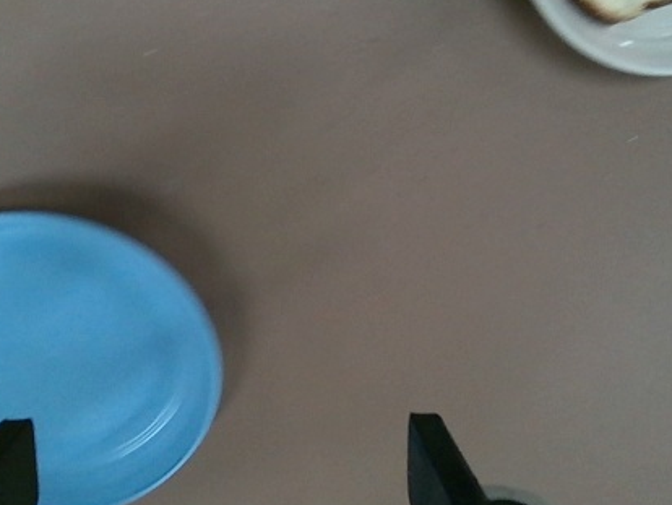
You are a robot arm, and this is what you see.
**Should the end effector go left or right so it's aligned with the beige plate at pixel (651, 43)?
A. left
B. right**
B. right

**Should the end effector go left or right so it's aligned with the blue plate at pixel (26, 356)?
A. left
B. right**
A. left

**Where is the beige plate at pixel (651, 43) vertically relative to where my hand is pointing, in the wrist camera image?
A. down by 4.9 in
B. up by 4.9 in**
B. up by 4.9 in

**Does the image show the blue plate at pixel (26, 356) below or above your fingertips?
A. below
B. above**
B. above

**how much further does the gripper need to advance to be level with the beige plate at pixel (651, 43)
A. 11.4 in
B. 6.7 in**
B. 6.7 in

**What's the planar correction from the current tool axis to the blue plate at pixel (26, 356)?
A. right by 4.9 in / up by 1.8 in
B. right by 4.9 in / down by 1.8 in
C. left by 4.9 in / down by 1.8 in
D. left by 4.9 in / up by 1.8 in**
C. left by 4.9 in / down by 1.8 in

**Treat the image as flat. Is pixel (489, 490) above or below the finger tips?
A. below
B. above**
A. below

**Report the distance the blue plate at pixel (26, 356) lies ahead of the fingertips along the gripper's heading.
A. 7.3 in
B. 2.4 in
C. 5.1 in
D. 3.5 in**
A. 7.3 in

